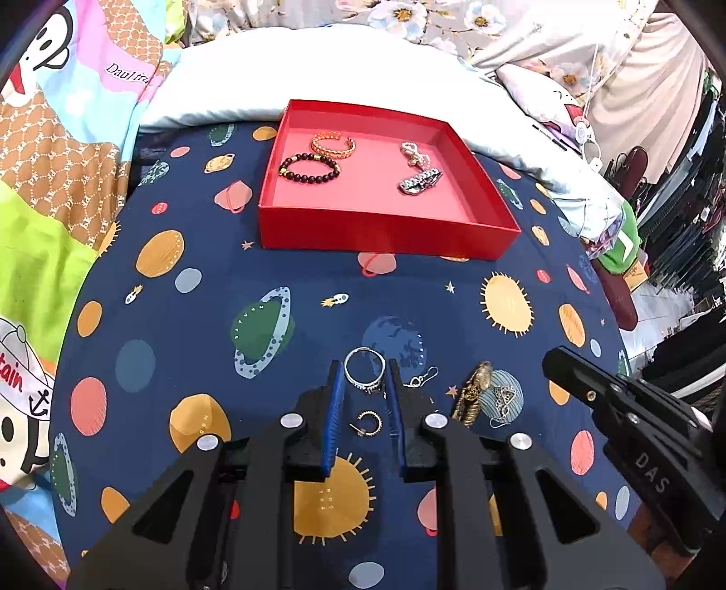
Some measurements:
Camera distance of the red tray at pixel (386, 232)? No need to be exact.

~226 mm.

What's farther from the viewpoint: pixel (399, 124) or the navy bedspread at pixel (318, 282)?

Pixel (399, 124).

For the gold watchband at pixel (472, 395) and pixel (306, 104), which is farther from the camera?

Pixel (306, 104).

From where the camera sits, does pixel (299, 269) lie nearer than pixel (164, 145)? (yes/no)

Yes.

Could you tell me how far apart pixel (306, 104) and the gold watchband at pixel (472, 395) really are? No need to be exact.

~396 mm.

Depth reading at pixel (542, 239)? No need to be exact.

~337 mm.

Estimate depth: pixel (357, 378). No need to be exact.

~190 mm.

